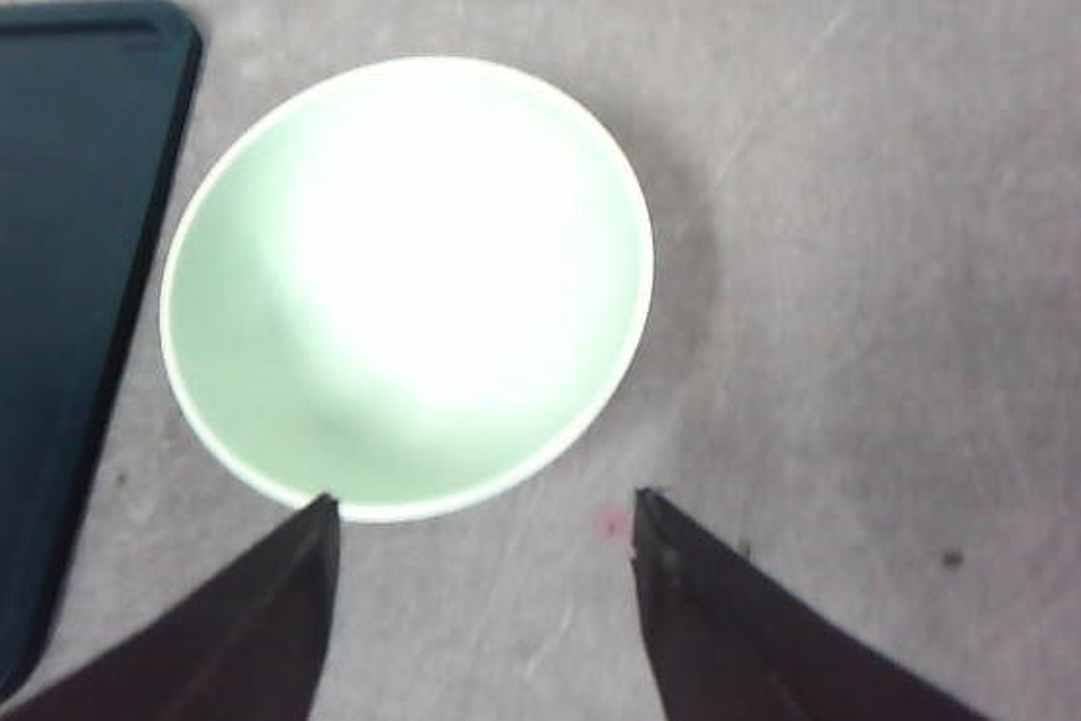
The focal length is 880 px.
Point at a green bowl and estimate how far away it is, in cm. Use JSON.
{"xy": [408, 281], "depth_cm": 30.4}
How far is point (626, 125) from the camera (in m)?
0.31
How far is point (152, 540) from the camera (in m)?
0.28
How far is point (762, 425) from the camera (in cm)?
26.1
